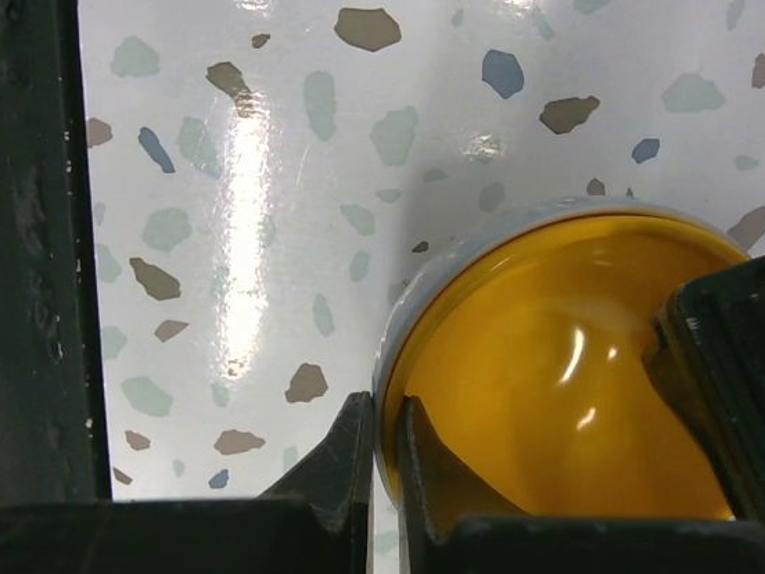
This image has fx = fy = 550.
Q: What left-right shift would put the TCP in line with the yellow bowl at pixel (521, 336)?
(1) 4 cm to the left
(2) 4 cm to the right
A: (2) 4 cm to the right
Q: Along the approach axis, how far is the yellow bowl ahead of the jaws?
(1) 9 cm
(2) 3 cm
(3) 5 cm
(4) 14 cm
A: (2) 3 cm
